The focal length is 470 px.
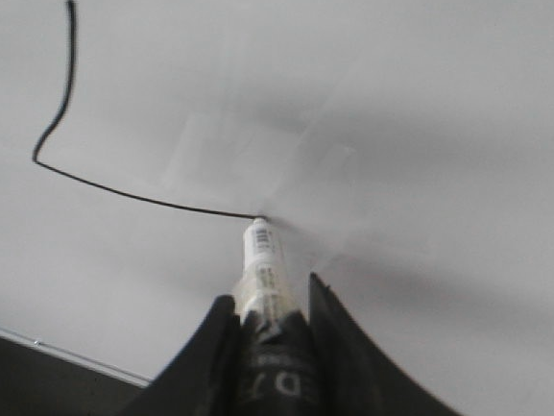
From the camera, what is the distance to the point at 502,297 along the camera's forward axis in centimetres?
19.8

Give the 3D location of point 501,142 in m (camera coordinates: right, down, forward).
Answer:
(0.070, -0.021, 0.151)

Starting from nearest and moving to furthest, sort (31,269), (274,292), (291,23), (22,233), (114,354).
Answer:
(274,292)
(291,23)
(22,233)
(31,269)
(114,354)

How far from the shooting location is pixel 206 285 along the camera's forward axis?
27.2 centimetres

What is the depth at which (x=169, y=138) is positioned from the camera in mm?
199

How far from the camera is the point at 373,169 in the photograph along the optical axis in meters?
0.174

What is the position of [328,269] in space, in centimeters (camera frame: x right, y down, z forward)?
(2.4, 2.9, 22.3)

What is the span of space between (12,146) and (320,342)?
21.4cm

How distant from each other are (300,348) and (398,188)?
104 millimetres

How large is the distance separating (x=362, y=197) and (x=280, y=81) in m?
0.056

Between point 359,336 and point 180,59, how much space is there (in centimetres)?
12.2

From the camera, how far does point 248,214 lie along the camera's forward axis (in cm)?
21.6

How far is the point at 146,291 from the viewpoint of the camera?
0.301 m

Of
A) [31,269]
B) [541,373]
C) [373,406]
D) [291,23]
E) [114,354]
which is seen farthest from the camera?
[114,354]

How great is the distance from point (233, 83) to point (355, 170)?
0.055 m

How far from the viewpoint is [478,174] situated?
0.161 meters

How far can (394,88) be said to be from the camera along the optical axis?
0.150 meters

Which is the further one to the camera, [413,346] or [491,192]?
[413,346]

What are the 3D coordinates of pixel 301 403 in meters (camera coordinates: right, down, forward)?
(0.004, 0.029, 0.071)

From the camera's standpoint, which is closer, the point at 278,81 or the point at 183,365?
the point at 183,365

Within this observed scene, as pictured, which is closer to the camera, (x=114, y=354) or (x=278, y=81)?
(x=278, y=81)

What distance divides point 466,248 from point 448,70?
0.249 feet

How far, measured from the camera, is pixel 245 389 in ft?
0.246
